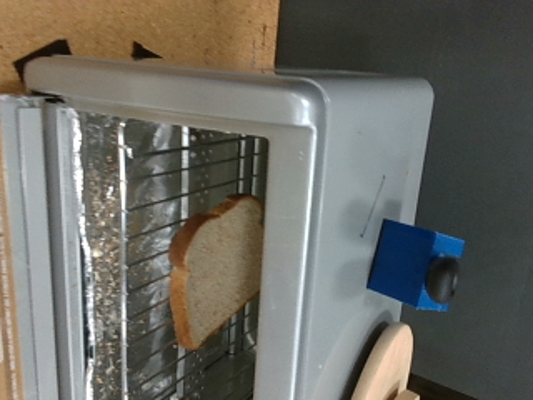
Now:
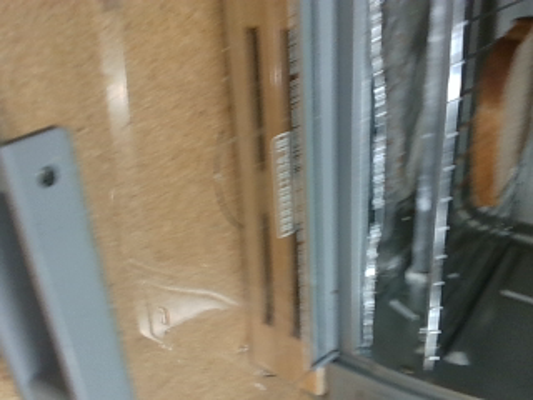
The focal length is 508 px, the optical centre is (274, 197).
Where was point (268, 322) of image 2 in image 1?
out of view
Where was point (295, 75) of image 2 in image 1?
[8, 232]
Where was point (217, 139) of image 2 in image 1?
out of view
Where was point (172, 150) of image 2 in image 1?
out of view
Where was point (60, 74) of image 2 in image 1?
out of view
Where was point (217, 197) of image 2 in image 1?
out of view
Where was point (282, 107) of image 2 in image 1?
out of view
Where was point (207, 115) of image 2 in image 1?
out of view
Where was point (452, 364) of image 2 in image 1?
out of view
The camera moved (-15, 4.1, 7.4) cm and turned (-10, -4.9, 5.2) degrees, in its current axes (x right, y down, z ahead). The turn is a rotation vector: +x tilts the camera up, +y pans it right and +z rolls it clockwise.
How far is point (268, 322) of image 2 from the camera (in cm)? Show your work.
Same point in image 1: out of view, so can't triangulate
Depth: about 35.5 cm
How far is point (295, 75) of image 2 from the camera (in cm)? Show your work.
Same point in image 1: (8, 232)
Lens distortion: small
With the camera's turn undone = (8, 232) rotated by (10, 4.9, -5.2) degrees = (61, 165)
Shift in x = 61 - 295 = -234 px
Pixels from centre = 61 - 274 = -213 px
Depth = (focal length * move right - pixels from centre * move ahead) / shift = (508 * (-15) - (-213) * 7.4) / (-234) = (-7620 - (-1576.2)) / (-234) = -6043.8 / (-234) = 25.8 cm
